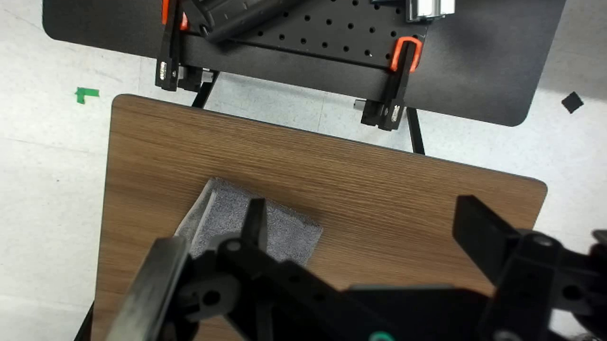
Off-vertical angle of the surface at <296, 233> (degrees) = 84°
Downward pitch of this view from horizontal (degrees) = 76°
